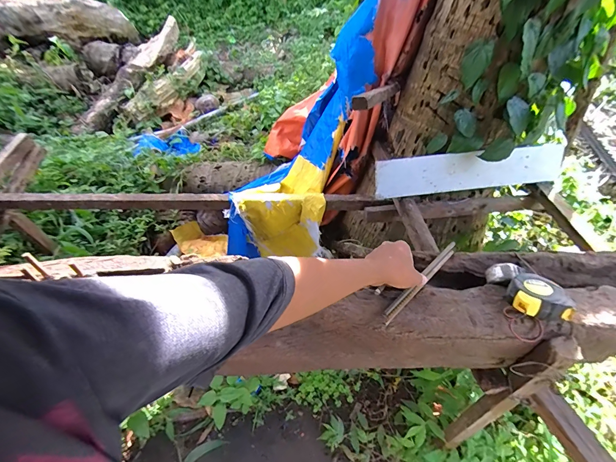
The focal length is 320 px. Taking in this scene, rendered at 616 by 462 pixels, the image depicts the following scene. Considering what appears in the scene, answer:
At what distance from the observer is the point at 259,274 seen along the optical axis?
1.019ft

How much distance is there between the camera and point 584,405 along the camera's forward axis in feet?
3.753

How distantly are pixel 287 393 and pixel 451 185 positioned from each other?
37.31 inches

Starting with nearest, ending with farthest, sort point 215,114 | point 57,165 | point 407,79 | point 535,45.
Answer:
point 535,45 < point 407,79 < point 57,165 < point 215,114

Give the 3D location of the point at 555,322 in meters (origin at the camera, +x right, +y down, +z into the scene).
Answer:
(0.420, 0.155, 0.549)

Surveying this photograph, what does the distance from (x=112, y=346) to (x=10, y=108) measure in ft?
7.996

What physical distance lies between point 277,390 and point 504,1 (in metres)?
1.360

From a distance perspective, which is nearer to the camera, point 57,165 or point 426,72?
point 426,72

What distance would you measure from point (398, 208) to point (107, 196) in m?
0.948

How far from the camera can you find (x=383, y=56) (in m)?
1.063

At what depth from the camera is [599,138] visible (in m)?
1.885

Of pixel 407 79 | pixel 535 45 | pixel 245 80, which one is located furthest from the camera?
pixel 245 80

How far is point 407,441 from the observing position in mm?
988

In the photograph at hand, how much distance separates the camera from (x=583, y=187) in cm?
177.2

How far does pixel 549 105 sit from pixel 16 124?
262.7cm

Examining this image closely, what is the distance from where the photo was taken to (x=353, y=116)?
118.2 cm

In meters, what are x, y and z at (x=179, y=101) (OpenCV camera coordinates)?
(-1.007, -1.017, 2.543)

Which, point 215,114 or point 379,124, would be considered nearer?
point 379,124

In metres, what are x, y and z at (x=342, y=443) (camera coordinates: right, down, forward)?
(0.120, 0.748, 1.142)

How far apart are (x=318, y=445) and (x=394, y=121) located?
3.854 ft

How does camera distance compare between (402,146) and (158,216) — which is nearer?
(402,146)

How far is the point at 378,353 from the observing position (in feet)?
1.959

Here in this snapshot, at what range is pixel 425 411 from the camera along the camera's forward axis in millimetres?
1112
